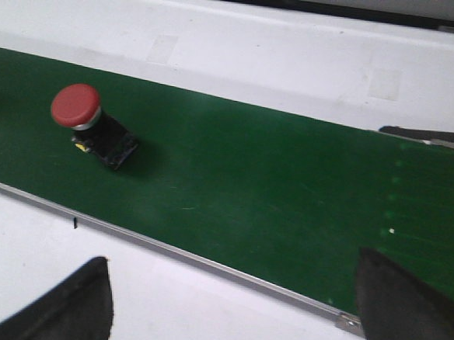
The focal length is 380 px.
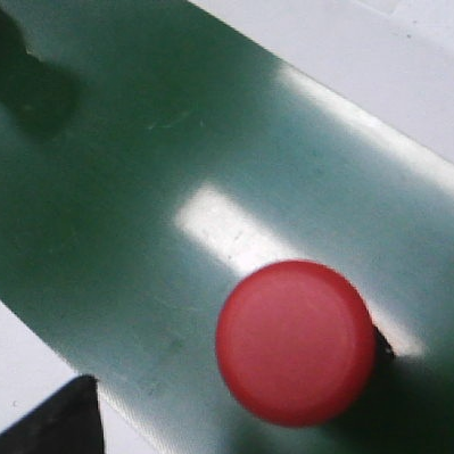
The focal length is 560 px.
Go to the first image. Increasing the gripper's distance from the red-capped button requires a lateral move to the right.
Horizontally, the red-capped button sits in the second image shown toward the right.
